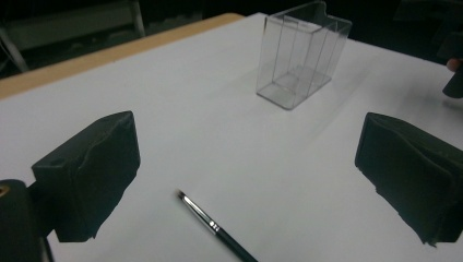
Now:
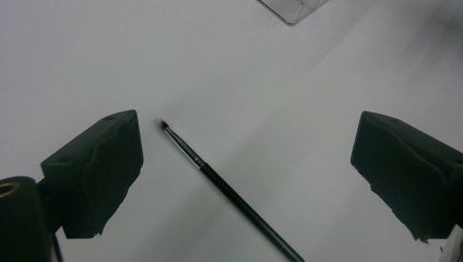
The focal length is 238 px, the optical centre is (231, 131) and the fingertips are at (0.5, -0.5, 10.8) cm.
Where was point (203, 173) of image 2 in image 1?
[219, 238]
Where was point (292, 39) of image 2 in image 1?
[291, 120]
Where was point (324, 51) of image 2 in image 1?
[321, 127]
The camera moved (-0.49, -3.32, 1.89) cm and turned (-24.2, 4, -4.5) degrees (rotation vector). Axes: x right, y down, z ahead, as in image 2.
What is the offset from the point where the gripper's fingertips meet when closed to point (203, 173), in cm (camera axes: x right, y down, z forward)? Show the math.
Same point in image 1: (219, 238)
Lens distortion: small
With the camera's turn undone = (219, 238) rotated by (24.2, -4, 4.5) degrees = (200, 130)
Parallax in y = 130 − 173 = -43 px
Pixels from centre = 130 − 131 = -1 px
Depth = (focal length × move down − pixels from centre × move ahead) ÷ parallax = (238 × (-3.32) − (-1) × 1.89) ÷ (-43) = (-790.16 − (-1.89)) ÷ (-43) = -788.27 ÷ (-43) = 18.3 cm
Right of the camera = (x − centre x) × depth ÷ focal length = (203 − 231) × 18.3 ÷ 238 = -2.2 cm
Down from the camera = (y − centre y) × depth ÷ focal length = (173 − 131) × 18.3 ÷ 238 = 3.2 cm
Offset = (right, down, depth) − fingertips = (-2.2, 3.2, 18.3) − (0.5, -0.5, 10.8) = (-2.7, 3.7, 7.5) cm
Between the fingers? no
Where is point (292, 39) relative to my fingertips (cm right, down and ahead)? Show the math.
Same point in image 1: (291, 120)
Lens distortion: small
With the camera's turn undone = (291, 120) rotated by (24.2, -4, 4.5) degrees = (284, 17)
Parallax in y = 17 − 39 = -22 px
Pixels from centre = 17 − 131 = -114 px
Depth = (focal length × move down − pixels from centre × move ahead) ÷ parallax = (238 × (-3.32) − (-114) × 1.89) ÷ (-22) = (-790.16 − (-215.46)) ÷ (-22) = -574.7 ÷ (-22) = 26.1 cm
Right of the camera = (x − centre x) × depth ÷ focal length = (292 − 231) × 26.1 ÷ 238 = 6.7 cm
Down from the camera = (y − centre y) × depth ÷ focal length = (39 − 131) × 26.1 ÷ 238 = -10.1 cm
Offset = (right, down, depth) − fingertips = (6.7, -10.1, 26.1) − (0.5, -0.5, 10.8) = (6.2, -9.6, 15.3) cm
Between the fingers? no
